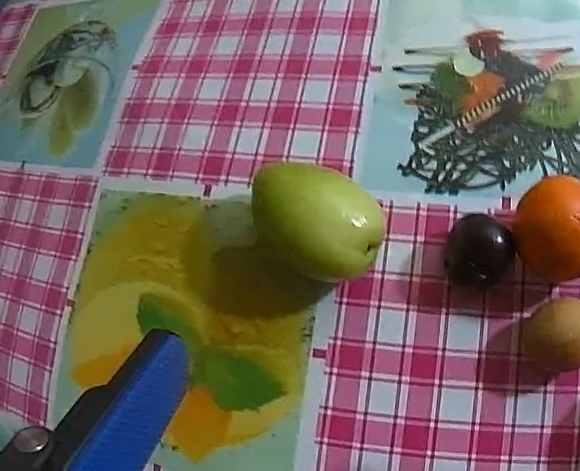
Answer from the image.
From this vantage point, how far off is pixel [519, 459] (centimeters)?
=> 15.1
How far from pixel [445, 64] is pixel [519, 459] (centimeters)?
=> 16.7
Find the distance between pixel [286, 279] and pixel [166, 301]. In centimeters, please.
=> 5.3
